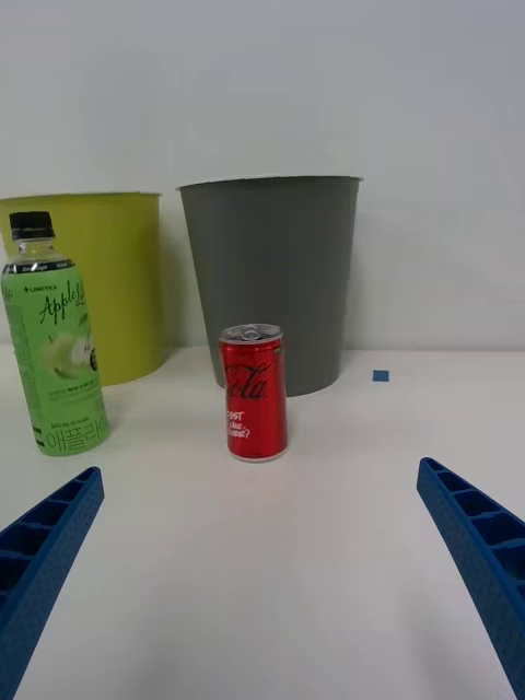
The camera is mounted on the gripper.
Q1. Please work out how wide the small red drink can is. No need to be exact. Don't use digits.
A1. Five centimetres.

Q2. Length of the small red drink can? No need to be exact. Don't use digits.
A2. Eleven centimetres.

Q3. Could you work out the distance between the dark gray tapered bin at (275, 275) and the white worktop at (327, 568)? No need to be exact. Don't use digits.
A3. Twenty-seven centimetres.

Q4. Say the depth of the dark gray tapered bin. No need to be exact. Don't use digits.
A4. Forty-three centimetres.

